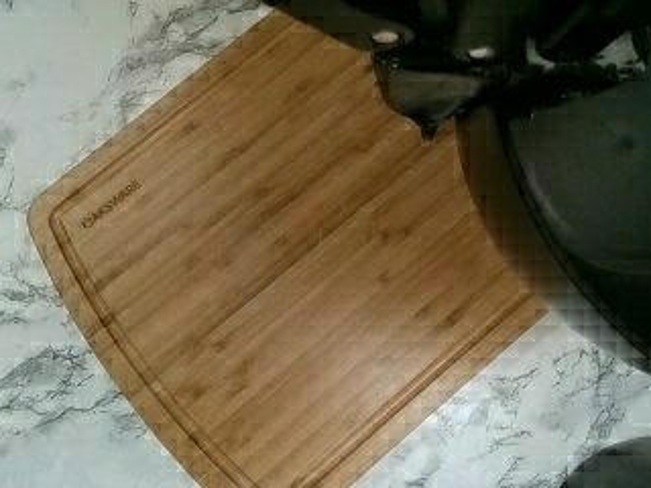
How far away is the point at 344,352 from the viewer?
0.42m

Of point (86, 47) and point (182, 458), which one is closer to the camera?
point (182, 458)

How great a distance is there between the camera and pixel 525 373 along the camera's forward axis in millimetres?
426

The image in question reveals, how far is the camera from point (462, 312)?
1.385 feet

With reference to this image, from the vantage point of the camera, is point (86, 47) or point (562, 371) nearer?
point (562, 371)

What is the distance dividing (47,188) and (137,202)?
71 mm

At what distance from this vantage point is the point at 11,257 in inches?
18.32

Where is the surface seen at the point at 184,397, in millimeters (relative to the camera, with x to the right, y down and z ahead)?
(-96, 104, 429)

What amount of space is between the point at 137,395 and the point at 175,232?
0.11 m

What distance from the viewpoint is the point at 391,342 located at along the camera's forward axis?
42.2 centimetres

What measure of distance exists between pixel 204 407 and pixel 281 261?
0.11m

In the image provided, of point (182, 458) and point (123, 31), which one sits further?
point (123, 31)

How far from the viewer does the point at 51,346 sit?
453 millimetres

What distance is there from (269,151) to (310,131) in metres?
0.03

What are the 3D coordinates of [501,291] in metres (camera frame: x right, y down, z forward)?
(0.119, 0.032, 0.422)

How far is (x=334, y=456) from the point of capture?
417 millimetres

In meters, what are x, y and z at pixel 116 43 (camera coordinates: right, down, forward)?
(-0.159, -0.153, 0.483)

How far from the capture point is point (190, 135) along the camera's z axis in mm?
460

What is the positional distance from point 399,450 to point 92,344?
224 mm

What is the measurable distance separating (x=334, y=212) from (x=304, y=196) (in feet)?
0.08

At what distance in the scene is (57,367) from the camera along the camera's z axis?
45.1 centimetres
